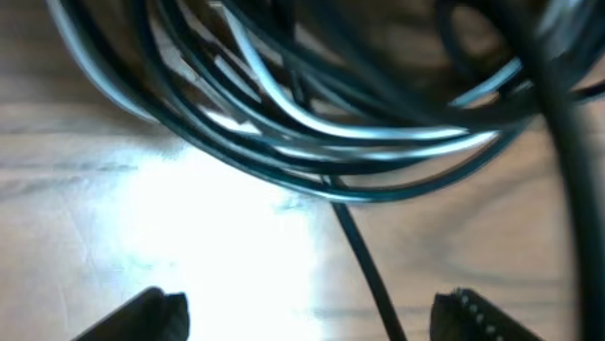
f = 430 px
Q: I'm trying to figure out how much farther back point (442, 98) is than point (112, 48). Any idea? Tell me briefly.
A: Looks like 26 mm.
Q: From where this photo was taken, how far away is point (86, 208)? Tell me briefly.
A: Depth: 127 mm.
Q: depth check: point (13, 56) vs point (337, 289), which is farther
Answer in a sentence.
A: Point (337, 289) sits farther back.
